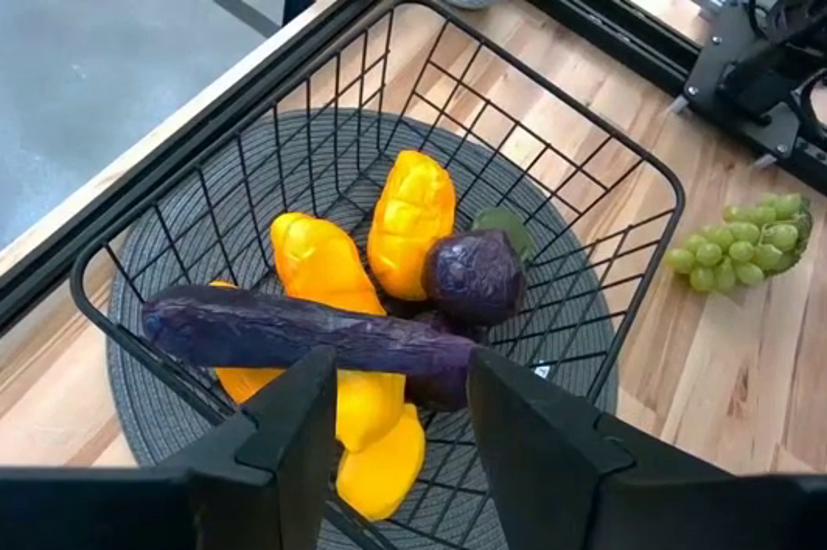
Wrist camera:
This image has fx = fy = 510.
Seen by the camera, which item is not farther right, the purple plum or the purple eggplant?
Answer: The purple eggplant
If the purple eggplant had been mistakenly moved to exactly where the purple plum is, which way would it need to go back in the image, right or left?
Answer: Left
